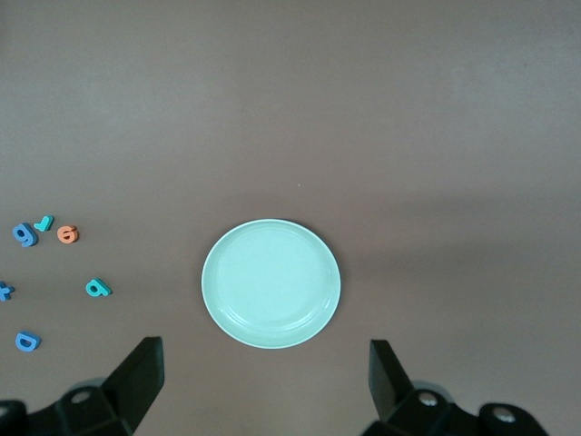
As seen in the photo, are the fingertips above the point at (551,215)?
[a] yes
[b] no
b
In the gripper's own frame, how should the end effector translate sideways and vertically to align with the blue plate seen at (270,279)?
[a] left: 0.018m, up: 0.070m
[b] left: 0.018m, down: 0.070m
b
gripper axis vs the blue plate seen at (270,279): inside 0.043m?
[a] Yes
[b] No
b
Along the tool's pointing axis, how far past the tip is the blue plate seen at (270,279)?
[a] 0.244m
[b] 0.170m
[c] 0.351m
c
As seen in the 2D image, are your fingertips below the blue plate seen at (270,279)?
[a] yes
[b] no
a
